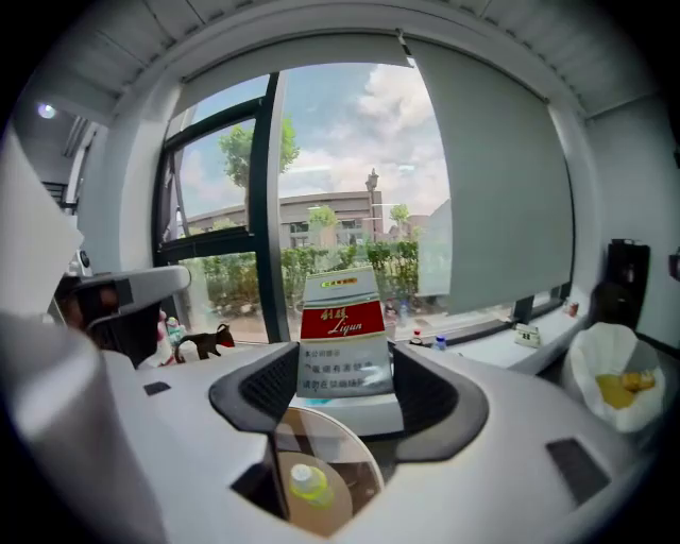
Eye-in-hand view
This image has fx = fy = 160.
**Question:** Which one's further back, the spot at pixel column 307, row 413 or the spot at pixel column 410, row 204? Answer in a sentence.
**Answer:** It's the spot at pixel column 410, row 204.

**Question:** For this image, determine the depth of the spot at pixel column 281, row 143. Tell me briefly.
**Answer:** Somewhere near 25.5 inches.

**Question:** The spot at pixel column 244, row 238 — depth? Tell me briefly.
**Answer:** Approximately 27.6 inches.

**Question:** What's the distance from my viewpoint to the spot at pixel column 338, row 160? Answer in a sentence.
**Answer:** The spot at pixel column 338, row 160 sits about 25.9 inches away.

